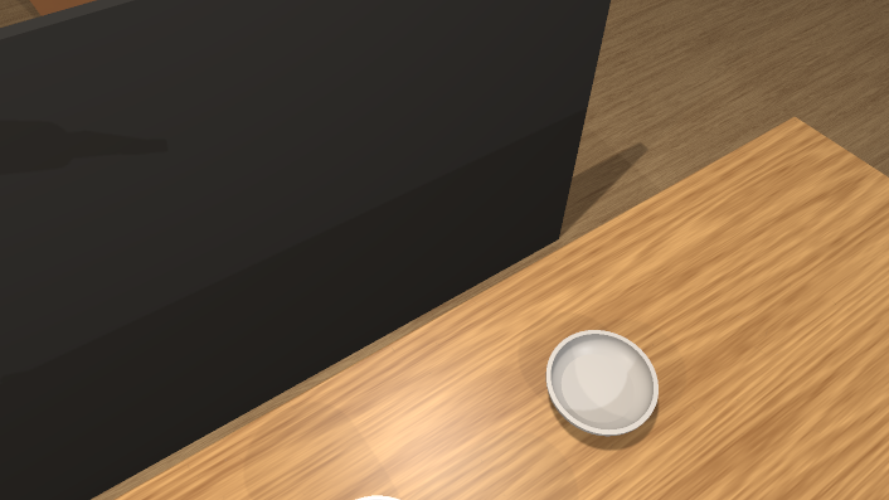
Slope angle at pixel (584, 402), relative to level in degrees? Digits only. 0
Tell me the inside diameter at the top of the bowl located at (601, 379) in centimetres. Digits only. 8.4
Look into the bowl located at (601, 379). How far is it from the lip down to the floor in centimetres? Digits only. 1.8
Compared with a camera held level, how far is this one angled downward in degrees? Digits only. 53
